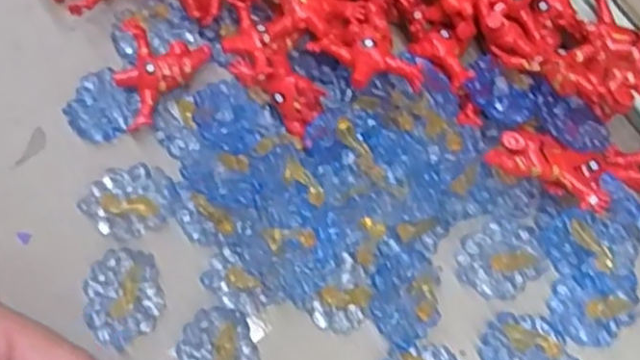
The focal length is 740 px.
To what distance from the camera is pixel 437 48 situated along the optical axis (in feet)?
1.056

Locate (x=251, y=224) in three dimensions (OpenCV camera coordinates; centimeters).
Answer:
(-2.8, 1.8, 31.0)

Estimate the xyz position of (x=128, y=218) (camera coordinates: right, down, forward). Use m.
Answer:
(-0.080, 0.016, 0.313)

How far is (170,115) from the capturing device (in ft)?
1.069

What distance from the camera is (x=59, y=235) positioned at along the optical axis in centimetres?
31.4

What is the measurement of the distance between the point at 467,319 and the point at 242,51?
148 millimetres

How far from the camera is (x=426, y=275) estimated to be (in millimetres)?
305

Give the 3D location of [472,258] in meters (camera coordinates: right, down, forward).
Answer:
(0.064, 0.033, 0.317)

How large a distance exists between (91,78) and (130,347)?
12.0 cm

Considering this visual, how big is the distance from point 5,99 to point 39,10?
1.83 inches

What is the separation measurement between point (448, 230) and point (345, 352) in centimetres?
6.7

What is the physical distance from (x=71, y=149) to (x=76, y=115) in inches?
0.59

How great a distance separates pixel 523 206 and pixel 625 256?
0.146ft

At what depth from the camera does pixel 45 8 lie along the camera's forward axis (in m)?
0.346

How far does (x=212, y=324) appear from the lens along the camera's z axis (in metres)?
0.299

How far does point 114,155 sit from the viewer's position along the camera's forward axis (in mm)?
325

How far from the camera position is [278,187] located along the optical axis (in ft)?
1.008

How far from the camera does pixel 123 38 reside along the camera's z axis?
337 millimetres
